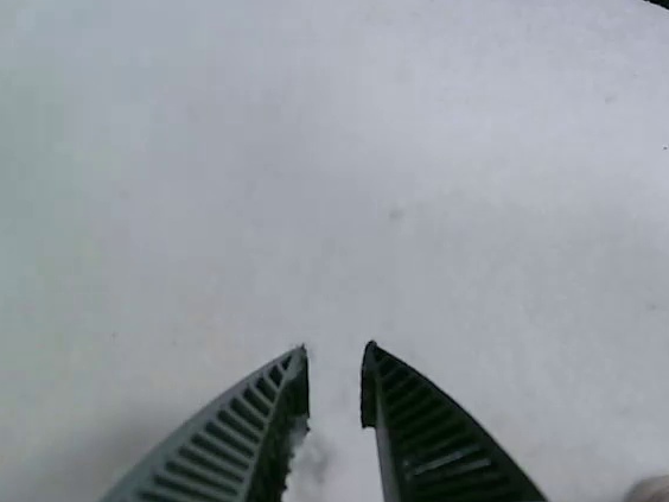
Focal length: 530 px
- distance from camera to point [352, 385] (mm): 170
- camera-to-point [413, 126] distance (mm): 217
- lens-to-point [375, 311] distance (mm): 181
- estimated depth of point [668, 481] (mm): 170
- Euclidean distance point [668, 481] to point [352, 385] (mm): 105
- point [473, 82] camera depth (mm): 231
